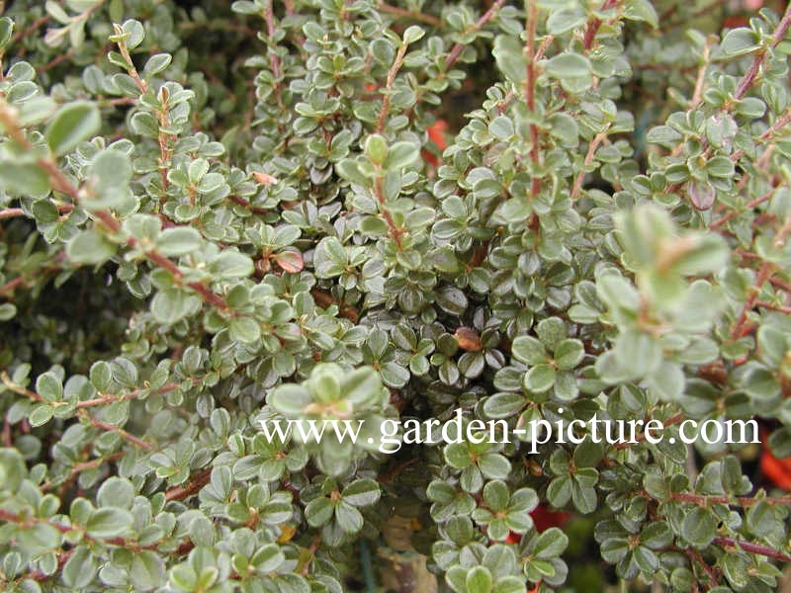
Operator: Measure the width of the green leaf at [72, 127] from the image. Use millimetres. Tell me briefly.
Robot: 7 mm, roughly.
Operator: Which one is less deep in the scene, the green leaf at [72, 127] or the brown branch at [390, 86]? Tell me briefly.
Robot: Closer: the green leaf
